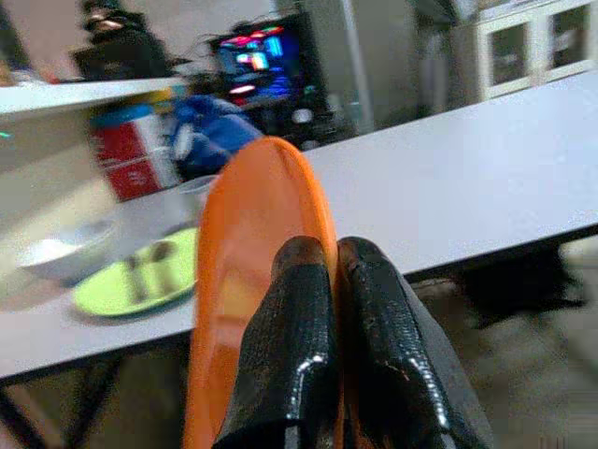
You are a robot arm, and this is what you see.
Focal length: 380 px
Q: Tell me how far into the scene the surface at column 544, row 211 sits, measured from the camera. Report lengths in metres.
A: 0.426 metres.
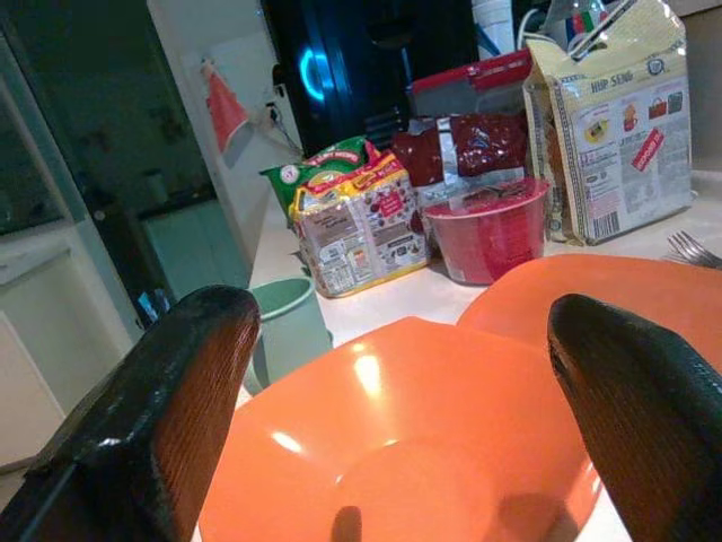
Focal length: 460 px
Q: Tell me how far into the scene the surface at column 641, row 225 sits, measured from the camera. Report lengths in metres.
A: 0.487 metres.
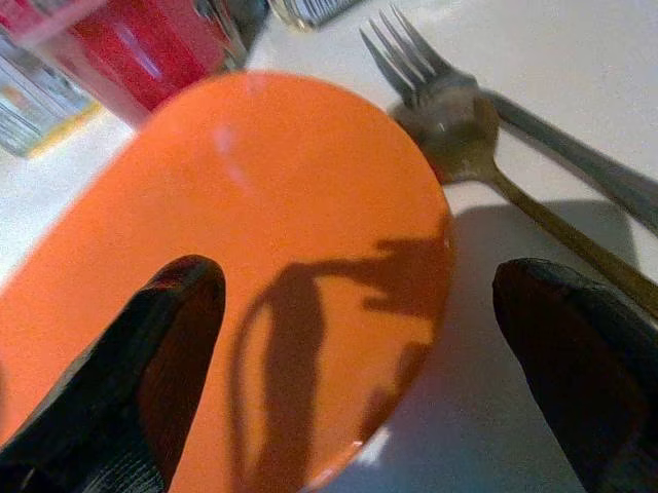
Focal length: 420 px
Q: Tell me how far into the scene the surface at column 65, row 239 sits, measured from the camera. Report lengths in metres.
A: 0.223 metres.
